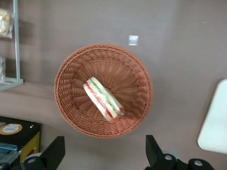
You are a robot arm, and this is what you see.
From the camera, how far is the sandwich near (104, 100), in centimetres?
The sandwich near (104, 100) appears at a camera distance of 37.6 centimetres.

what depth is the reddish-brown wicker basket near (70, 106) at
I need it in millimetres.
The estimated depth of the reddish-brown wicker basket near (70, 106) from the camera is 455 millimetres.

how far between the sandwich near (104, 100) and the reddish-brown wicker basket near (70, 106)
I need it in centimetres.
The actual distance between the sandwich near (104, 100) and the reddish-brown wicker basket near (70, 106) is close to 14.3 centimetres.

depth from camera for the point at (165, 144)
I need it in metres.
Seen from the camera, the point at (165, 144) lies at a depth of 0.506 metres.

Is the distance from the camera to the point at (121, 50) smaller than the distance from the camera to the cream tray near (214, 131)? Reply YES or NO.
YES

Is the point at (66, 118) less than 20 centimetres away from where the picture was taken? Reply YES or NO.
NO

